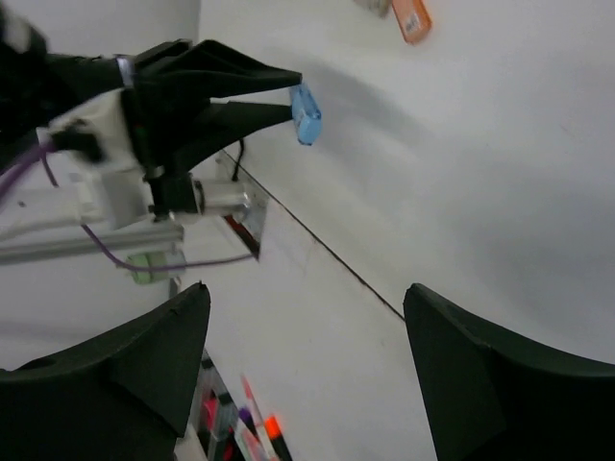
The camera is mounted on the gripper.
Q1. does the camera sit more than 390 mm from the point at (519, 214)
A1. No.

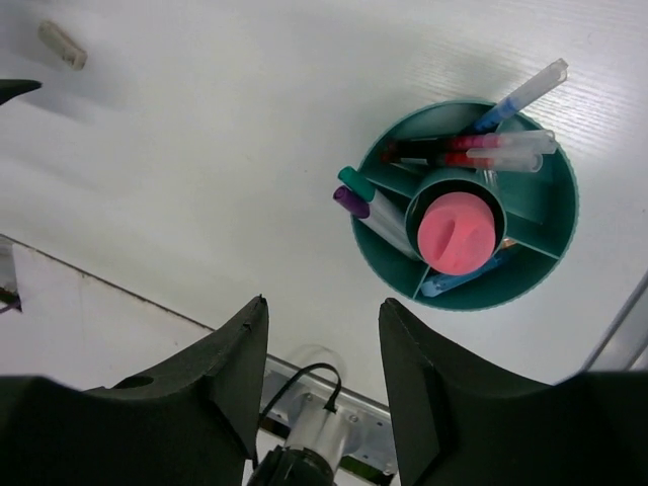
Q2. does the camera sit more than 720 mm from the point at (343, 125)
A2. No.

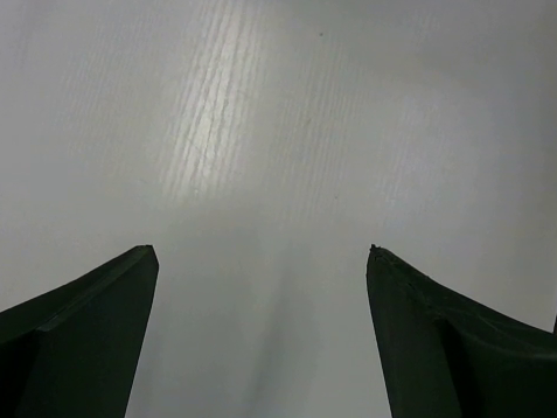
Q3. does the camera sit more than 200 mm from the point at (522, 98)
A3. Yes.

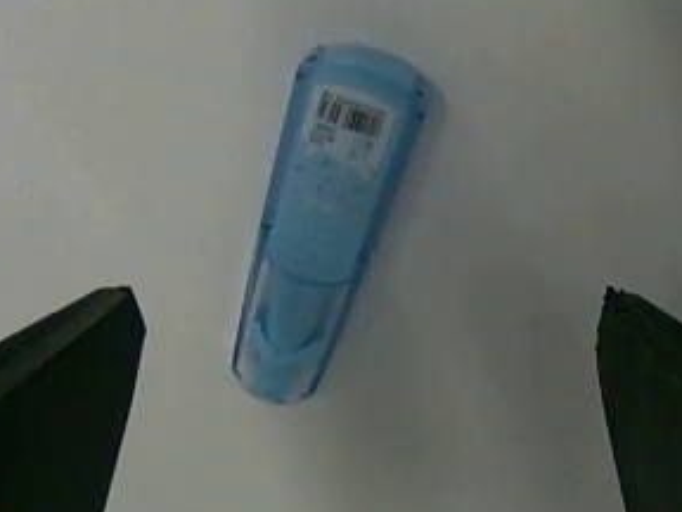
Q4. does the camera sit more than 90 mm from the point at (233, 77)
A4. Yes.

